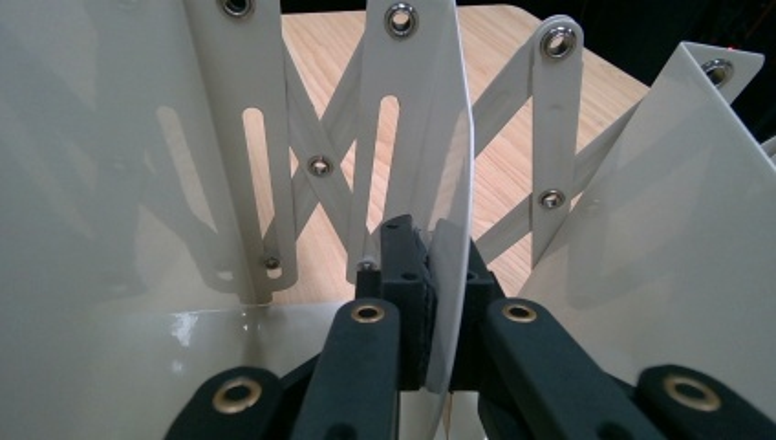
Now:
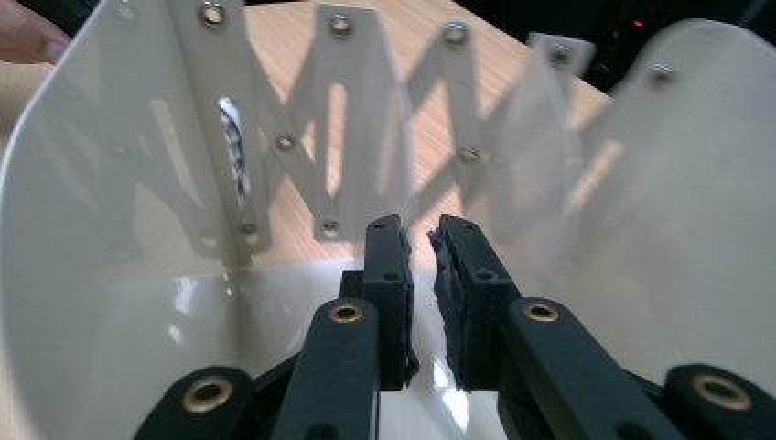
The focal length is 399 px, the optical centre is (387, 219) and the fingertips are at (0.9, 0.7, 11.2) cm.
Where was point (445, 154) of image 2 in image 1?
[521, 198]
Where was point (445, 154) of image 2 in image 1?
[521, 198]
